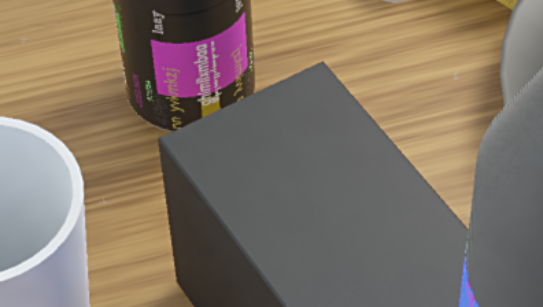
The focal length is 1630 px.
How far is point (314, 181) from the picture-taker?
20.99 inches

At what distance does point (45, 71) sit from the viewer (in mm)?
683

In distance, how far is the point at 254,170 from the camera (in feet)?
1.761

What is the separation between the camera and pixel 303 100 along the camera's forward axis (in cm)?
55.6
